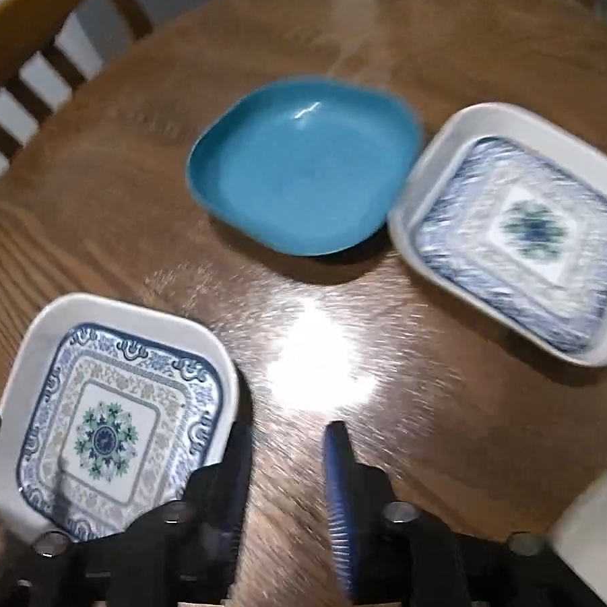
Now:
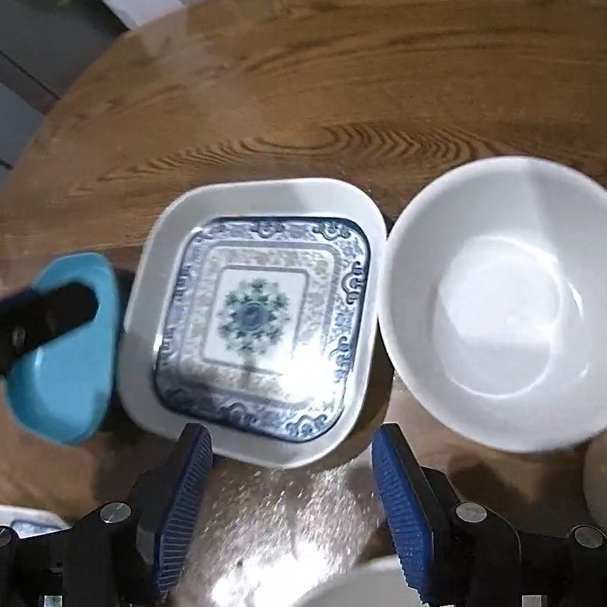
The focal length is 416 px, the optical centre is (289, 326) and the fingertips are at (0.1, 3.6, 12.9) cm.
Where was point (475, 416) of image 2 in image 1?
out of view
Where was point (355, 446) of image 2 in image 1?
[605, 374]
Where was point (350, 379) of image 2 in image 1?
out of view
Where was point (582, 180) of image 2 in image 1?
out of view
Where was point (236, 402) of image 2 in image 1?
[505, 292]
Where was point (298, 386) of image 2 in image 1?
[564, 304]
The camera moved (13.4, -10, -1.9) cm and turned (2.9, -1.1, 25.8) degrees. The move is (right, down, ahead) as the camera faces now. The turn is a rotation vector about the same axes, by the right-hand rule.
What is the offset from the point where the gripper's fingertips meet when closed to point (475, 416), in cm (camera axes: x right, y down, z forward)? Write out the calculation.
Same point in image 1: out of view, so can't triangulate
Depth ≈ 14.7 cm
Right of the camera ≈ 7.2 cm
Down from the camera ≈ 3.5 cm
Offset = (right, down, depth) - fingertips = (7.2, 3.5, 14.7) - (0.1, 3.6, 12.9) = (7.1, -0.1, 1.8) cm
Is that point where the fingertips would close? no
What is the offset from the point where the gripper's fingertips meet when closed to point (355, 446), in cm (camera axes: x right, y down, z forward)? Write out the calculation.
Same point in image 1: (605, 374)
Lens distortion: too large to triangulate
Depth ≈ 19.6 cm
Right of the camera ≈ 3.2 cm
Down from the camera ≈ 5.9 cm
Offset = (right, down, depth) - fingertips = (3.2, 5.9, 19.6) - (0.1, 3.6, 12.9) = (3.1, 2.3, 6.7) cm
Is that point where the fingertips would close? no
